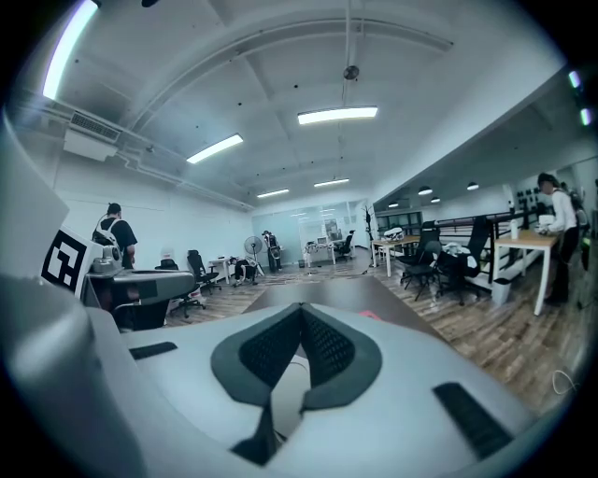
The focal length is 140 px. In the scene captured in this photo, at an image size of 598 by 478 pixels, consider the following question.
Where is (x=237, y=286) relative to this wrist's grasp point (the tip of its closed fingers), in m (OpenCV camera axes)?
(-1.662, 1.263, 3.310)

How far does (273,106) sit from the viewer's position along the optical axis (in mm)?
2070

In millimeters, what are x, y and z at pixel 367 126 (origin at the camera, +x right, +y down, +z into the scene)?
(1609, -2661, 2704)

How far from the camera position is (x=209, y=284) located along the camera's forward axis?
313.0 cm

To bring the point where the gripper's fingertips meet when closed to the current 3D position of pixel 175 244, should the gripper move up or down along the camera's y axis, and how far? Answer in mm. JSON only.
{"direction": "down", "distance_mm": 133}

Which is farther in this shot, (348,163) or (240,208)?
(240,208)

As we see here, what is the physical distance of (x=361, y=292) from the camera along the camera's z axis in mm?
722

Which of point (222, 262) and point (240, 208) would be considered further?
point (240, 208)

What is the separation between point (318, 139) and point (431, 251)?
11.636 ft

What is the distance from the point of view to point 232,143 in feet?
6.19

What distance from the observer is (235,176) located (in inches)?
178.06

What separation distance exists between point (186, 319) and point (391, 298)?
2738 millimetres

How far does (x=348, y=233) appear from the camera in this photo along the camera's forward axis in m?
5.29

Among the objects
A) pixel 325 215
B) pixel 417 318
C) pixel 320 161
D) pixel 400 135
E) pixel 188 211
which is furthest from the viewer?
pixel 325 215

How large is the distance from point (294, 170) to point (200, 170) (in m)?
3.04

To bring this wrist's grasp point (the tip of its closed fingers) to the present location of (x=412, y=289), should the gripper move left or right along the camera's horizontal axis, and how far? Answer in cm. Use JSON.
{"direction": "right", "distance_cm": 180.7}

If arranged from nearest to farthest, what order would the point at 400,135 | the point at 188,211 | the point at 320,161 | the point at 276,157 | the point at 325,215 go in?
the point at 400,135 < the point at 188,211 < the point at 276,157 < the point at 320,161 < the point at 325,215

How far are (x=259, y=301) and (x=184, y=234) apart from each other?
11.518ft

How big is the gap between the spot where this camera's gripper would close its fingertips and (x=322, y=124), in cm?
372.6

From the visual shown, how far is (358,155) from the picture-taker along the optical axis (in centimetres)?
410.6

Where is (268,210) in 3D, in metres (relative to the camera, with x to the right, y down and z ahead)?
(-1.355, -1.080, 5.735)

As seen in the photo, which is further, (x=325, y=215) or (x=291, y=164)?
(x=325, y=215)

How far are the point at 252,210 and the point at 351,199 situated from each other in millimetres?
4140

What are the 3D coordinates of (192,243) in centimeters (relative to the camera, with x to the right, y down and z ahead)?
(-287.6, 18.3, 320.7)

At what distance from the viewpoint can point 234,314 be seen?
1946 millimetres

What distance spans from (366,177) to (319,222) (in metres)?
2.66

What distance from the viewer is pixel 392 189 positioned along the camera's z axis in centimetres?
347.0
